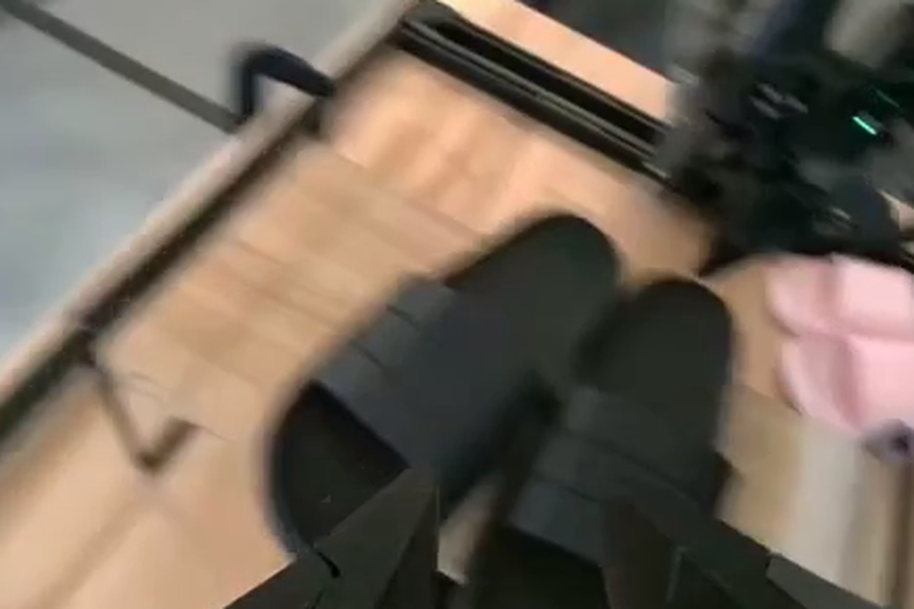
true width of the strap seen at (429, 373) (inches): 3.1
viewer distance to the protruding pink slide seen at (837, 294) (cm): 64.4
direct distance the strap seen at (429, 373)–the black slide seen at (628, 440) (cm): 9.2
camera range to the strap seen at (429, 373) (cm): 30.2
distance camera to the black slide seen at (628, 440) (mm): 296
